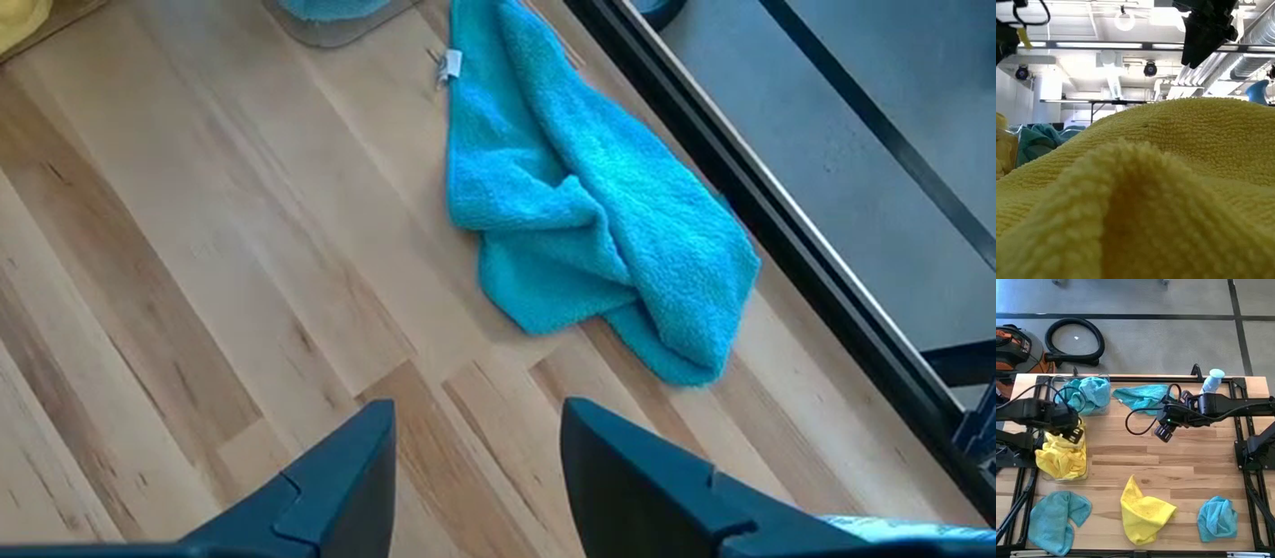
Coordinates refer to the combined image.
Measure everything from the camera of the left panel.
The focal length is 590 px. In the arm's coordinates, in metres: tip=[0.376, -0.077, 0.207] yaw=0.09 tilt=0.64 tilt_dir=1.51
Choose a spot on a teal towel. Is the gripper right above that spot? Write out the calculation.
Teal towel: at (592, 198)
Where the gripper would land: (406, 463)
Error right in the picture ≈ 0.098 m
Error up in the picture ≈ 0.144 m
Picture right, in the arm's axes = (cos(yaw), sin(yaw)) = (cos(0.09), sin(0.09)) = (0.996, 0.090)
Picture up, in the arm's axes = (-sin(yaw), cos(yaw)) = (-0.090, 0.996)
Move = error right × picture right + error up × picture up = 0.098 × (0.996, 0.090) + 0.144 × (-0.090, 0.996) = (0.085, 0.152) m
Target = tip + move = (0.376, -0.077) + (0.085, 0.152) = (0.461, 0.075) m
Distance to move = √(0.085² + 0.152²) = 0.174 m
Lined up (within 0.02 m)? 0.174 ≥ 0.02, so no
